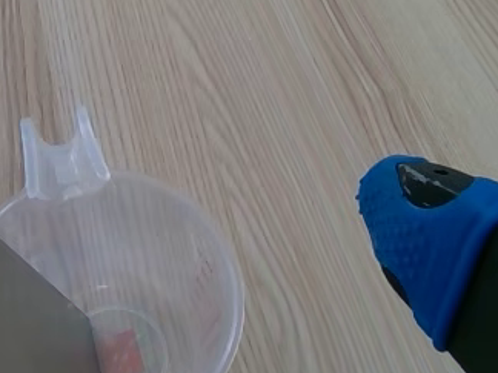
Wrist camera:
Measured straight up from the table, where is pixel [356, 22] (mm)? Approx. 0 mm
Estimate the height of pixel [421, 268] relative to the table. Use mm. Approx. 186 mm
